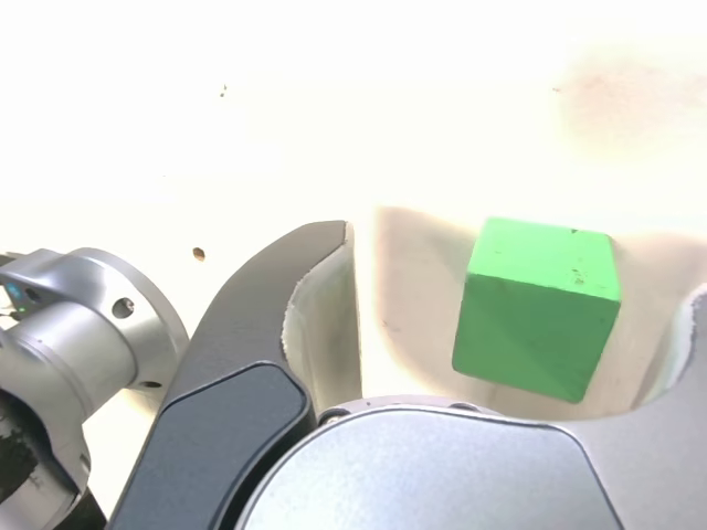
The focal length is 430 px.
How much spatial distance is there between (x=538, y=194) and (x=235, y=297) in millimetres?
107

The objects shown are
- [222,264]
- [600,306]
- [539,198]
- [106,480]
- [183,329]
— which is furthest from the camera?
[106,480]

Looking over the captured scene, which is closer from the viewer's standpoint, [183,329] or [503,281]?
[503,281]

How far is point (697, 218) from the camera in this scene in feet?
0.424

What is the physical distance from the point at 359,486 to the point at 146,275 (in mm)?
227

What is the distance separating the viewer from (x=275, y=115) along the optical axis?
0.166m

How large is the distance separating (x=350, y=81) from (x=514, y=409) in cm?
15.4

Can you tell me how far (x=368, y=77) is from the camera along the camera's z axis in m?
0.146

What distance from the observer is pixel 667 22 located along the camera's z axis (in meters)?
0.110

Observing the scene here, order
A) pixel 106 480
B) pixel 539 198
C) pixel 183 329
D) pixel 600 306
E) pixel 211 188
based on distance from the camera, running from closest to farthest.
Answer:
1. pixel 600 306
2. pixel 539 198
3. pixel 211 188
4. pixel 183 329
5. pixel 106 480

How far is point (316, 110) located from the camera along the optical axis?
6.24 inches

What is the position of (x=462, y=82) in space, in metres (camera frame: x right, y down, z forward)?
(0.035, -0.058, 0.135)

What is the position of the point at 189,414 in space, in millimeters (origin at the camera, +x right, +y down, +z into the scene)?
(-25, 23, 67)

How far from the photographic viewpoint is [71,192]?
235mm

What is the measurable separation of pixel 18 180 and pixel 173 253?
111mm

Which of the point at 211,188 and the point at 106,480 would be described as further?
the point at 106,480

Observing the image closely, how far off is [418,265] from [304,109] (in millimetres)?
75

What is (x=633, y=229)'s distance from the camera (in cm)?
13.7

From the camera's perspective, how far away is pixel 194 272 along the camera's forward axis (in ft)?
0.750

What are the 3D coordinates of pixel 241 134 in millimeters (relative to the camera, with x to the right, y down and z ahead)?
(-44, -54, 175)

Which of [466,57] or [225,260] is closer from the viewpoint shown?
[466,57]

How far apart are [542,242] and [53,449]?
240mm

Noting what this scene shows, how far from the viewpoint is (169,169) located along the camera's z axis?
200 millimetres
